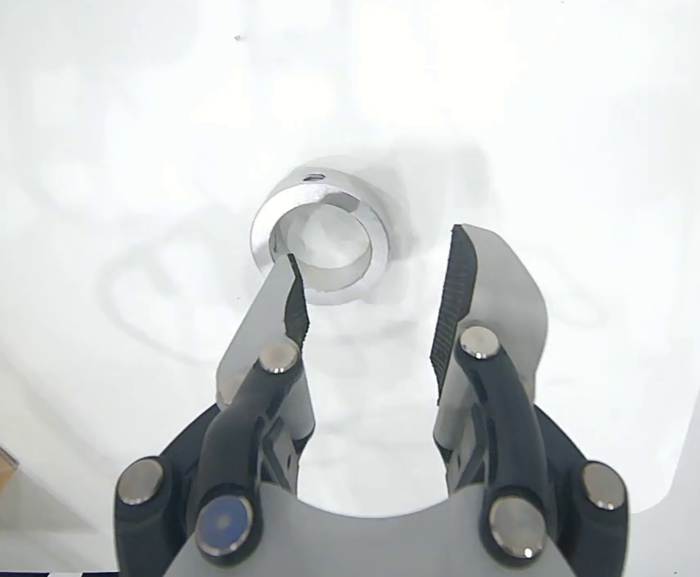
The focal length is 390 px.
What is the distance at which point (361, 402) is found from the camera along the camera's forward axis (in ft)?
0.720

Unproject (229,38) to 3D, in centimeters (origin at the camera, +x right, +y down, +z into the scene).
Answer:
(-3.9, -7.6, 11.9)

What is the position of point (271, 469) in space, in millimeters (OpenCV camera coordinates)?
(-13, 32, 75)

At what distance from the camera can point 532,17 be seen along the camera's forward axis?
10.7 centimetres

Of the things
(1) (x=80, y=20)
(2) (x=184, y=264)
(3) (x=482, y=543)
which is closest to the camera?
(3) (x=482, y=543)

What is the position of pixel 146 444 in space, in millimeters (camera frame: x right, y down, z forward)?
(-118, 93, 254)

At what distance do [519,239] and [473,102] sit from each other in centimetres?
5.9

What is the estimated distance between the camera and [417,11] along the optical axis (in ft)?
0.359

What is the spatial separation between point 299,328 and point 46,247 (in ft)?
0.459

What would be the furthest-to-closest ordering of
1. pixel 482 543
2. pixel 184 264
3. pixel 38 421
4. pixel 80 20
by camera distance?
pixel 38 421
pixel 184 264
pixel 80 20
pixel 482 543

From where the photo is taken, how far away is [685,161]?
128mm

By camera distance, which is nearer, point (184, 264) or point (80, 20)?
point (80, 20)

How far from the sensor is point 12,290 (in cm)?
18.9

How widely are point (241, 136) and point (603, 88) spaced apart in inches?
4.95

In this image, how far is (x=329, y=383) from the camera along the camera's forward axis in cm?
21.2

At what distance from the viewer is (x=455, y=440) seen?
0.085 m

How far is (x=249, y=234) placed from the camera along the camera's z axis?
0.162 meters

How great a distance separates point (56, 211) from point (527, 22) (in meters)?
0.186

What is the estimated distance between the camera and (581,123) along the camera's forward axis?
4.89 inches

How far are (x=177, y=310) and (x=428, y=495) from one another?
19.7 centimetres

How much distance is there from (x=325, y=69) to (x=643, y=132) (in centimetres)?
11.4

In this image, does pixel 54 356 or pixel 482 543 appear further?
pixel 54 356

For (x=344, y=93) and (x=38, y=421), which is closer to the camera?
(x=344, y=93)
